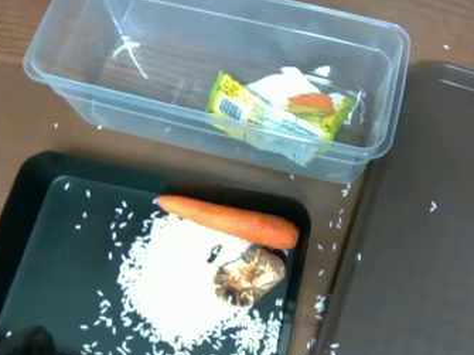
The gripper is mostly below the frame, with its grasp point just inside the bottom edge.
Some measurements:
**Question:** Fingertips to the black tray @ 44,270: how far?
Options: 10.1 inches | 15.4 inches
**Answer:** 15.4 inches

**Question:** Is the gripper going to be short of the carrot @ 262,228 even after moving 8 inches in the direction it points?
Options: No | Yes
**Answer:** Yes

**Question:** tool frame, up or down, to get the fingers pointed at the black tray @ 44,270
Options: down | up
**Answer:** down

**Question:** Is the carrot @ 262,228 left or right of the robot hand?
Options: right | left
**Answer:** left

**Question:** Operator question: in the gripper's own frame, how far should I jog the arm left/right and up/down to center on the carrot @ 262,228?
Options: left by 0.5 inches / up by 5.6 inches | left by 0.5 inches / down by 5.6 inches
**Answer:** left by 0.5 inches / down by 5.6 inches

